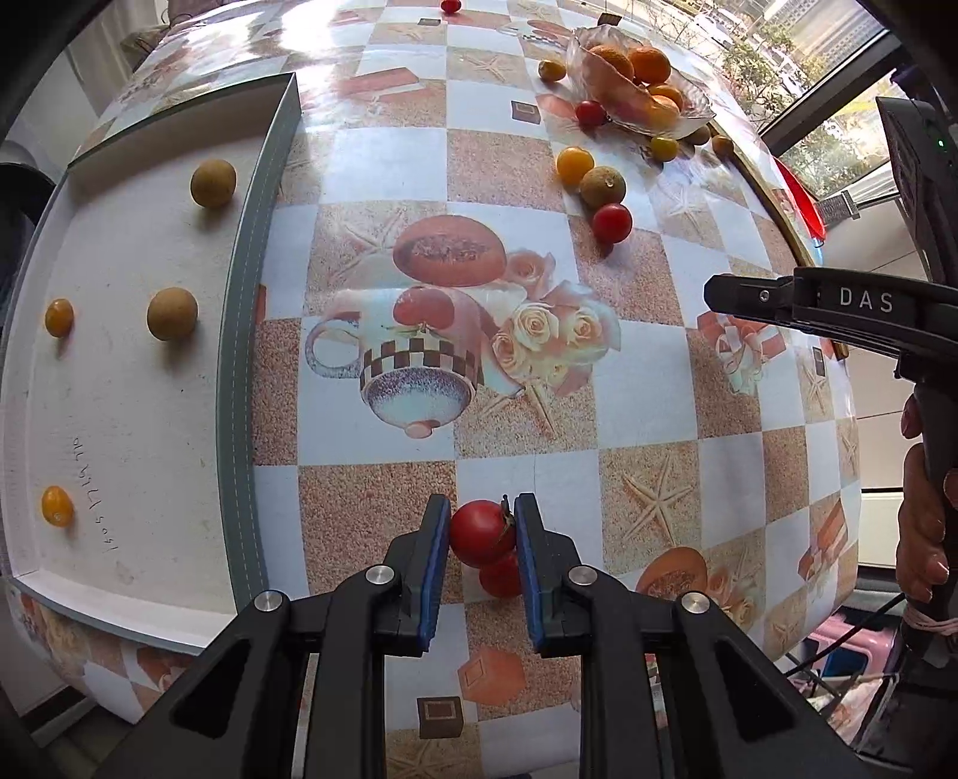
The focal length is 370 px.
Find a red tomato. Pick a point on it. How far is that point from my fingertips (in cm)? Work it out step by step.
Where the fingertips would meet: pixel (481, 506), depth ≈ 13.1 cm
Red tomato: pixel (480, 537), depth ≈ 10.9 cm
Ahead = object depth − fingertip depth = 10.9 − 13.1 = -2.2 cm
Right of the fingertips ≈ 0.0 cm
Down from the fingertips ≈ 0.4 cm
Straight-line distance = √(ahead² + right² + down²) = √((-2.2)² + 0.0² + 0.4²) = 2.2 cm
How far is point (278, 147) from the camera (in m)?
0.131
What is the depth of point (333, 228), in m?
0.151
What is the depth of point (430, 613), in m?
0.072
